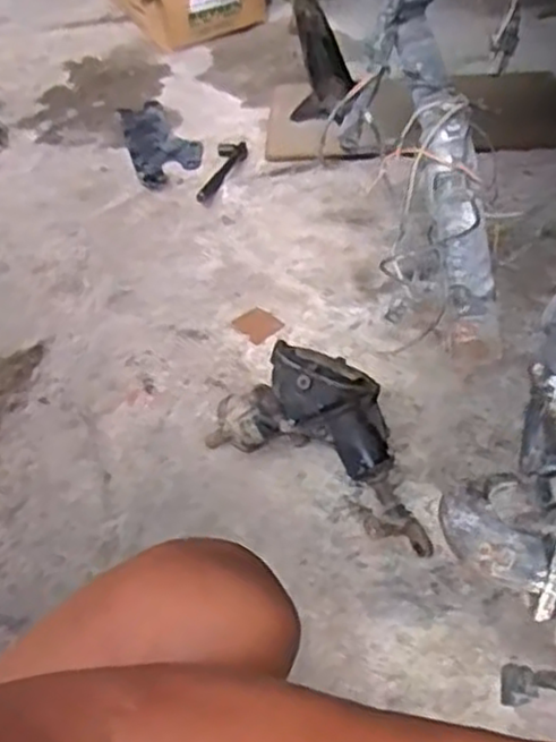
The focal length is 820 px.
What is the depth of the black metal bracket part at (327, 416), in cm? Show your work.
Opposite edges: (211, 432), (433, 553)
Physical size ≈ 25.9 cm
Size in the image = sqrt((433 - 211)^2 + (553 - 432)^2) = 253 px
Depth = focal length * physical size / size in the image = 820 * 25.9 / 253 = 83.9 cm
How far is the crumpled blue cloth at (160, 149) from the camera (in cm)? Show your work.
Opposite edges: (127, 108), (158, 188)
Physical size ≈ 14.4 cm
Size in the image = sqrt((158 - 127)^2 + (188 - 108)^2) = 86 px
Depth = focal length * physical size / size in the image = 820 * 14.4 / 86 = 137.3 cm
